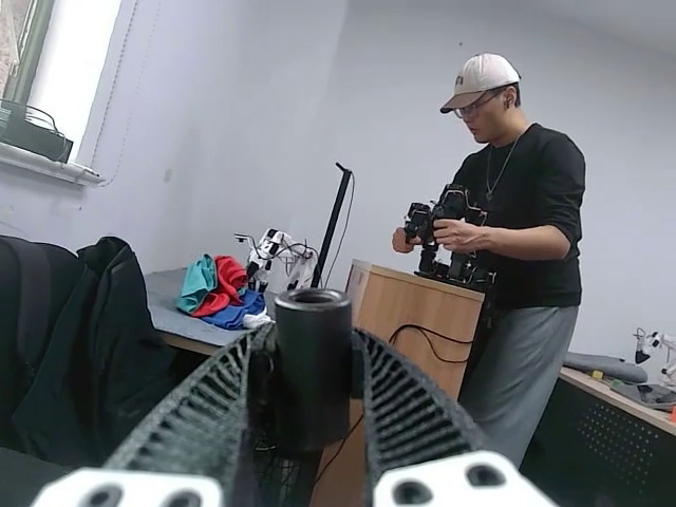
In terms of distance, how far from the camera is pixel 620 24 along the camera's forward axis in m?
1.805

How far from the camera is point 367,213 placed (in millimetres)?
1789

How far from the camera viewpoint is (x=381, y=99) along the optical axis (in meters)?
1.771

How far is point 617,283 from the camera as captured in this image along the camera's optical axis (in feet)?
6.091

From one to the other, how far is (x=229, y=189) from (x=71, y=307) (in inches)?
43.88

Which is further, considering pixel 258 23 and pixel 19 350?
pixel 258 23

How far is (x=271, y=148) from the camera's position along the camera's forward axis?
1.735 metres

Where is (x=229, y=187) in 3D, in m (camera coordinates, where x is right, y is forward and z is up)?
(-0.371, 1.724, 0.209)

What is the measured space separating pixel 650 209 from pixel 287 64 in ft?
4.850

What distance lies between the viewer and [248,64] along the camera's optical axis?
5.629 feet

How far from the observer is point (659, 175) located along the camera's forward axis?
1.848m

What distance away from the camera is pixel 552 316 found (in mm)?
984

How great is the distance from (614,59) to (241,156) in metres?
1.443

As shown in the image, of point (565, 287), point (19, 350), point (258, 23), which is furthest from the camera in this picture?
point (258, 23)

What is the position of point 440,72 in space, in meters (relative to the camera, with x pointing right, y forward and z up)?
(0.400, 1.782, 0.641)

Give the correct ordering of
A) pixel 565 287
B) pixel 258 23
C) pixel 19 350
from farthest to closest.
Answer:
pixel 258 23 → pixel 565 287 → pixel 19 350

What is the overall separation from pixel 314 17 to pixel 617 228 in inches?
54.56

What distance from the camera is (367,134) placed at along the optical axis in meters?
1.772

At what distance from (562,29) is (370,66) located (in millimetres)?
736

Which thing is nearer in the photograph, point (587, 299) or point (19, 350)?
point (19, 350)

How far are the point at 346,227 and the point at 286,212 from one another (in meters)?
0.230

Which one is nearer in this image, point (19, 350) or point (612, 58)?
point (19, 350)

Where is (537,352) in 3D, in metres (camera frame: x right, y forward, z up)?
(0.420, 0.993, -0.220)
